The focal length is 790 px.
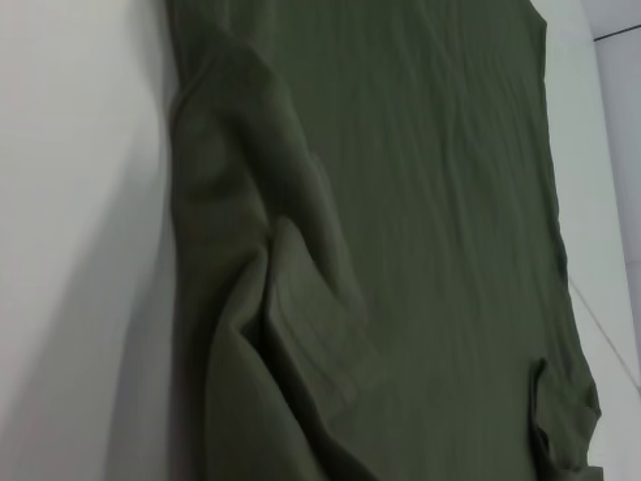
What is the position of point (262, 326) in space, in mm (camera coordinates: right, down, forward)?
(-16, 24, 218)

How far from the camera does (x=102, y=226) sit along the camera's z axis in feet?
0.667

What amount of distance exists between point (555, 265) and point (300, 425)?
1.510 ft

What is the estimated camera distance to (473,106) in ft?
1.777

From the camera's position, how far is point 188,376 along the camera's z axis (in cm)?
22.1

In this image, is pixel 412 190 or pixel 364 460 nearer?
pixel 364 460

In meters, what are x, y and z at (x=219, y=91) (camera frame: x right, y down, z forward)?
(-0.030, -0.045, 0.237)

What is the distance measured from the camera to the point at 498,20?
0.652 meters

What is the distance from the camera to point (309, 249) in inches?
10.02

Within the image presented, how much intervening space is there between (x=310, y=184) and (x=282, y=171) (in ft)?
0.040

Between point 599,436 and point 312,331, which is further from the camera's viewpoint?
point 599,436

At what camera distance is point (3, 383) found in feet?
0.547

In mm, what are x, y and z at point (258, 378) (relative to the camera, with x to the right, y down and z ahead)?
(-16, 36, 208)

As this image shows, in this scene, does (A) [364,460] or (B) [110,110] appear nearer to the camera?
(B) [110,110]

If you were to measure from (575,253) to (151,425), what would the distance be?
64.2 cm

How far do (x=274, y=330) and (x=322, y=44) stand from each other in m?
0.168

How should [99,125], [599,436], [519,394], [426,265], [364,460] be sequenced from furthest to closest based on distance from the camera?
[599,436] → [519,394] → [426,265] → [364,460] → [99,125]

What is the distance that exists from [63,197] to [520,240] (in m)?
0.440

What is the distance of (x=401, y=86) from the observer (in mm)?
424

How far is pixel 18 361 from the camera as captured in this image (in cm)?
17.1

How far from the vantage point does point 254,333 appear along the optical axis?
216 mm

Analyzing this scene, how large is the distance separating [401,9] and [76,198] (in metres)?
0.298

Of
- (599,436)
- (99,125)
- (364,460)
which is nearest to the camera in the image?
(99,125)
